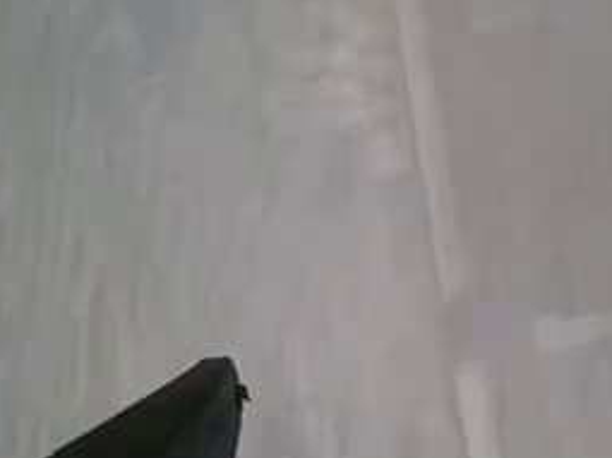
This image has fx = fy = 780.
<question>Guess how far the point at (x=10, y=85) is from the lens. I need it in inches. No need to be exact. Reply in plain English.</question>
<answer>The point at (x=10, y=85) sits 10 in from the camera.</answer>
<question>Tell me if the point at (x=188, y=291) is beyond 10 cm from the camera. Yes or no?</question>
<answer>Yes.</answer>
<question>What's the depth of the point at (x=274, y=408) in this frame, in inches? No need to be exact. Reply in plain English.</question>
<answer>The point at (x=274, y=408) sits 8 in from the camera.</answer>
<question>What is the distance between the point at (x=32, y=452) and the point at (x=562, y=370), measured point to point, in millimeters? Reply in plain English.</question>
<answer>Taking depth into account, the point at (x=32, y=452) and the point at (x=562, y=370) are 147 mm apart.</answer>
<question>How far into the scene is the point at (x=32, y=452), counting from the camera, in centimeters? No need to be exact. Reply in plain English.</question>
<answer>In camera coordinates, the point at (x=32, y=452) has a depth of 21 cm.</answer>
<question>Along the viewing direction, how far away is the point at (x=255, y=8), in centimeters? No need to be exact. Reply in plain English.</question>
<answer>From the viewpoint of this photo, the point at (x=255, y=8) is 26 cm away.</answer>
